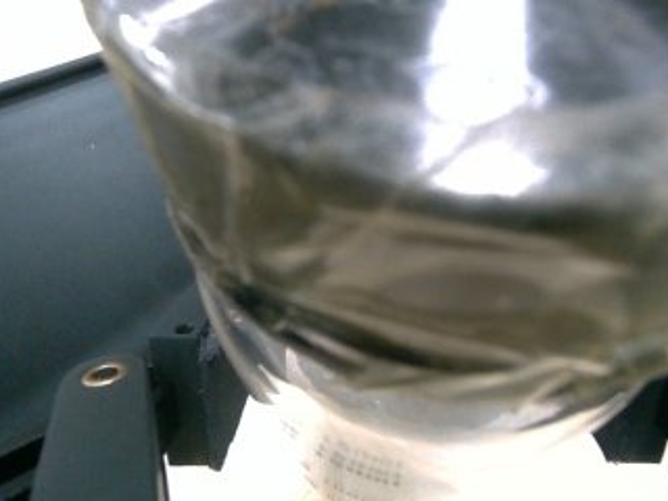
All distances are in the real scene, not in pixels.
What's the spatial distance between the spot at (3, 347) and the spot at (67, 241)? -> 2.1 in
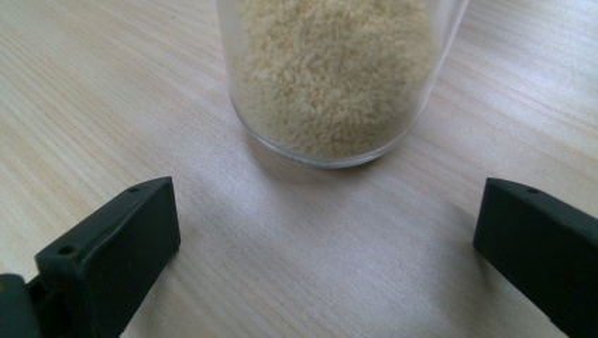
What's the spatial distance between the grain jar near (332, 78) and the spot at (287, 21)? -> 0.6 in
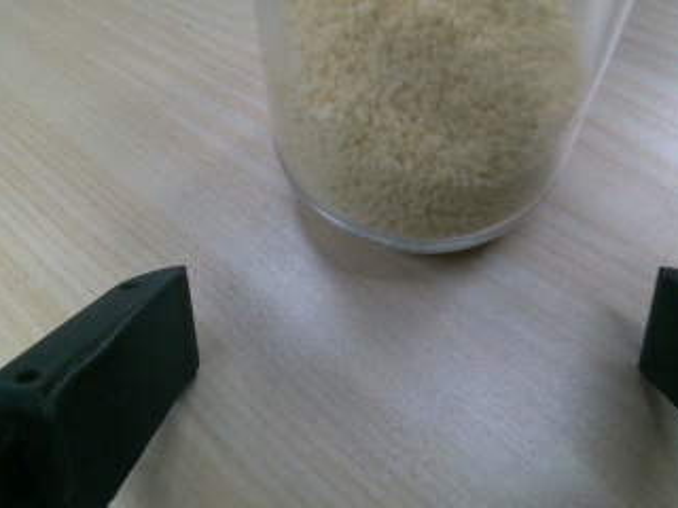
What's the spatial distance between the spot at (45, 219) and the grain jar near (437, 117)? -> 3.5 in
